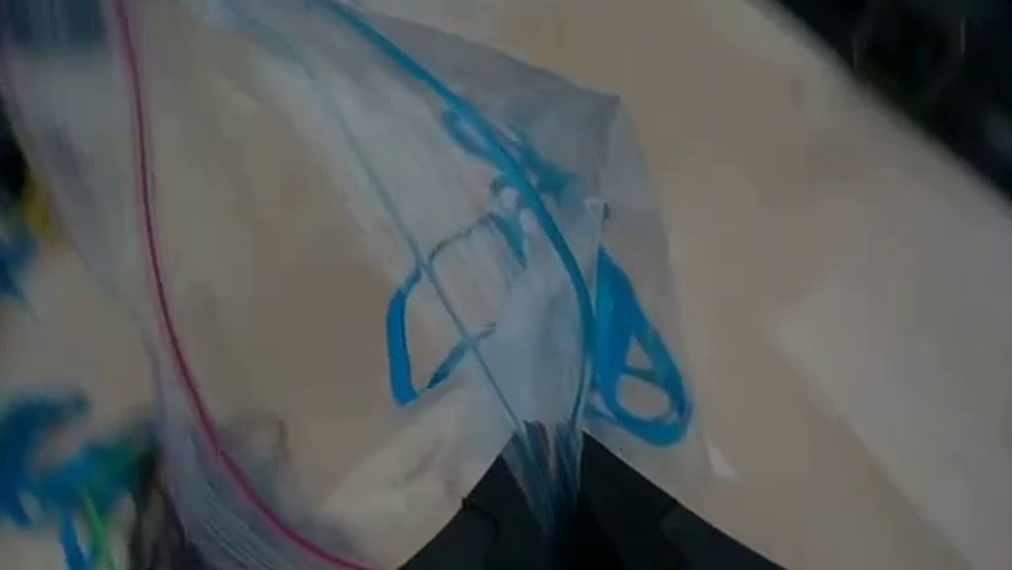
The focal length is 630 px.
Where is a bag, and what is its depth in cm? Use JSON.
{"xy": [412, 360], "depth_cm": 30.1}
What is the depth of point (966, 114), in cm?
27.4
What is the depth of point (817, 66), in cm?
31.1
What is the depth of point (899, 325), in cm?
26.3
